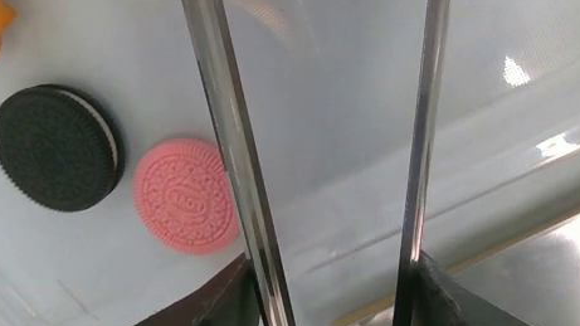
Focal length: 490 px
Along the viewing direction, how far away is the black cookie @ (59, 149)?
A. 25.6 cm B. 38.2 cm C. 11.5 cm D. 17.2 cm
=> D
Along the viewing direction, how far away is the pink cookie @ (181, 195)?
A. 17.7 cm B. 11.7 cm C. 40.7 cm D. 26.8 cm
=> A
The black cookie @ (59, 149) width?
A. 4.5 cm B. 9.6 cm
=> A
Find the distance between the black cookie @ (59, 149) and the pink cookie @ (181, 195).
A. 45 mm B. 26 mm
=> A
